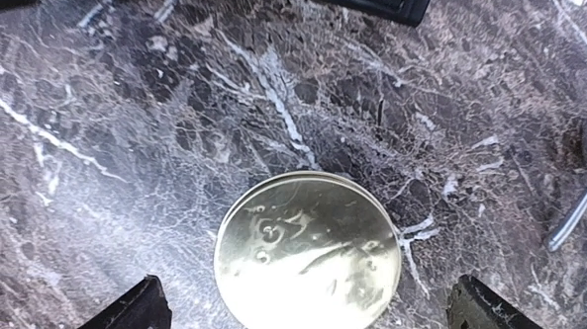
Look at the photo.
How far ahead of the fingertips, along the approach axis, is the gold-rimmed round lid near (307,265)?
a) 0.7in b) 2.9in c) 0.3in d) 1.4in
d
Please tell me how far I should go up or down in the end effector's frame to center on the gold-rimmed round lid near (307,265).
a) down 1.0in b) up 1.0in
a
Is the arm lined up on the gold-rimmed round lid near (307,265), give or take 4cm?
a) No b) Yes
b
